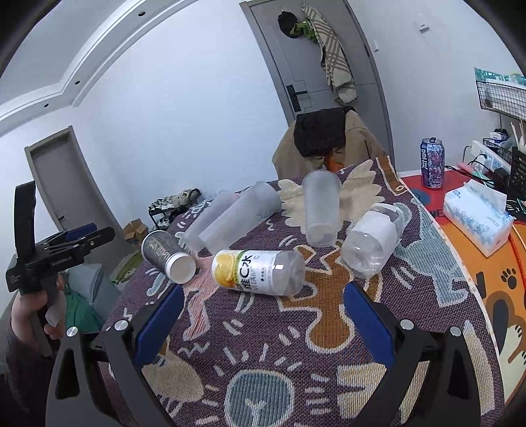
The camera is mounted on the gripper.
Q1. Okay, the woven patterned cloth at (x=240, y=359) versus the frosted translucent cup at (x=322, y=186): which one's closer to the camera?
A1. woven patterned cloth

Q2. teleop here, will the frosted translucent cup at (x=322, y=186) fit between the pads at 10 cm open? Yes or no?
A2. yes

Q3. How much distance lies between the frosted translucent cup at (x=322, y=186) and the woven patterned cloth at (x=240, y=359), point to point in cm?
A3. 33.0

